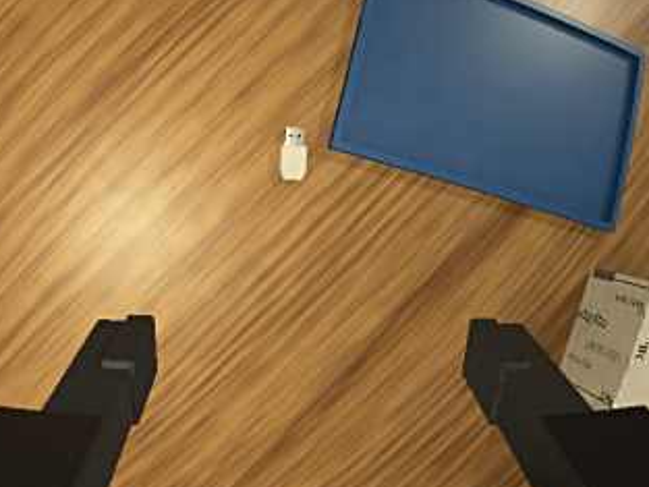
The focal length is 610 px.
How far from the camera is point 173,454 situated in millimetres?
406

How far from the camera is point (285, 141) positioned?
390 mm

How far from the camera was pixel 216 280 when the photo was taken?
1.305 ft

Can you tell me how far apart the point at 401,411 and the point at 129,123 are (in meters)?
0.279

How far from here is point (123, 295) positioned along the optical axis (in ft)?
1.270

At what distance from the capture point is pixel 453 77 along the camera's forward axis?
0.410m

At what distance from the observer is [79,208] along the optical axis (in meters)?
0.376

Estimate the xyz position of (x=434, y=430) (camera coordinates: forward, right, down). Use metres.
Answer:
(0.440, 0.085, 0.140)

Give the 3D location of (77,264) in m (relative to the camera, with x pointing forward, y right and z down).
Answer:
(0.379, -0.163, 0.015)

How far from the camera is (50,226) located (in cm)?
37.3

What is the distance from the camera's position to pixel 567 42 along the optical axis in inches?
16.71
